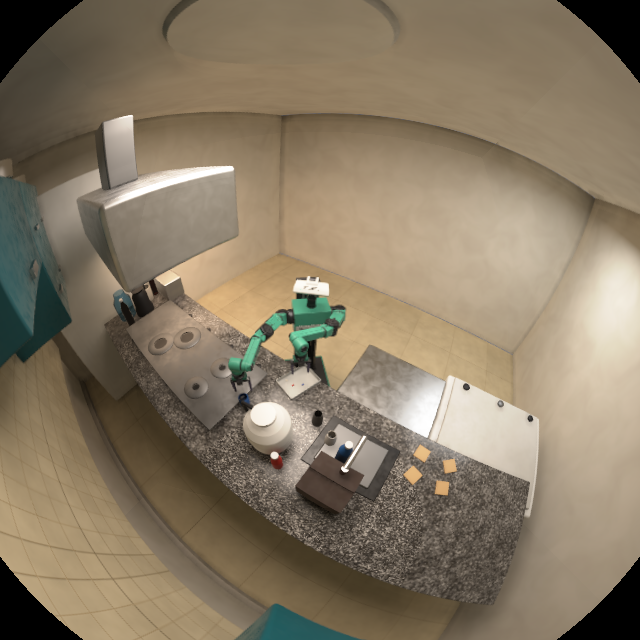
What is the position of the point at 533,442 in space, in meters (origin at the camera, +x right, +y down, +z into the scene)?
(1.522, 0.873, 1.063)

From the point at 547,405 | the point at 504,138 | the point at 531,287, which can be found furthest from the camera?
the point at 531,287

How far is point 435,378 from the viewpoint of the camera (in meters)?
1.533

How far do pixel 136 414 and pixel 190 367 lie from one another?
138.7cm

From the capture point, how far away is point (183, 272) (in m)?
2.908

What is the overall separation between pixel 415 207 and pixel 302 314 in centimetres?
234.4

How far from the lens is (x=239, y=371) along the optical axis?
3.689 feet

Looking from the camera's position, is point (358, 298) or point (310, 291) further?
point (358, 298)

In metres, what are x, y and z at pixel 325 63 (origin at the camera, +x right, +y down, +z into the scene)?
(0.030, -1.390, 0.762)

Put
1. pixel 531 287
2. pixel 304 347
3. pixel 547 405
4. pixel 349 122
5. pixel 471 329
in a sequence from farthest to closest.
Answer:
1. pixel 471 329
2. pixel 349 122
3. pixel 531 287
4. pixel 547 405
5. pixel 304 347

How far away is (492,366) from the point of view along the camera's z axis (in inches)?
107.17

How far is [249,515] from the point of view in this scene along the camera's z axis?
1395 mm

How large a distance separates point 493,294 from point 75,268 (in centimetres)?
464.1

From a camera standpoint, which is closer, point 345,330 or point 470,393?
point 470,393

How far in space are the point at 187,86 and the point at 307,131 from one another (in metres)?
2.465

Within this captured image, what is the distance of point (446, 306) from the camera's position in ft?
10.721

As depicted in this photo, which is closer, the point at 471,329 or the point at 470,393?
the point at 470,393

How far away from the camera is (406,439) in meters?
1.157

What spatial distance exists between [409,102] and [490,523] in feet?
9.744

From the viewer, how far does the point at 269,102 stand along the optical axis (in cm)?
183.3

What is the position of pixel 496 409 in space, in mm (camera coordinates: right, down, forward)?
(1256, 637, 1300)

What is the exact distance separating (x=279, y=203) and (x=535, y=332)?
4628mm

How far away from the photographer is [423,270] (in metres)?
3.198
